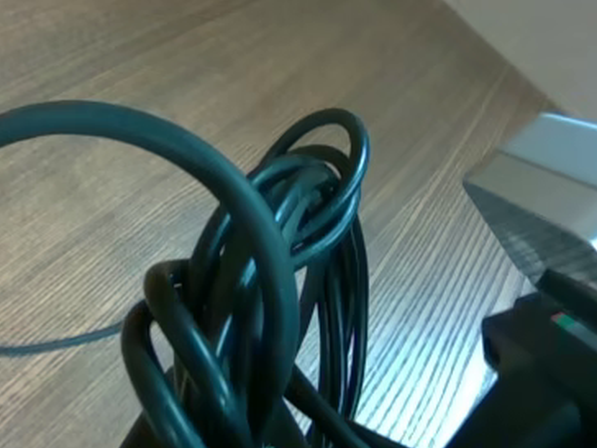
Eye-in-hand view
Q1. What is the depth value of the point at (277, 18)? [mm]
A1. 532 mm.

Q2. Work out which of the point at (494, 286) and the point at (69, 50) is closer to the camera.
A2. The point at (69, 50).

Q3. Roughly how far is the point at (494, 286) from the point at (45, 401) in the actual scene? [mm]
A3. 394 mm.

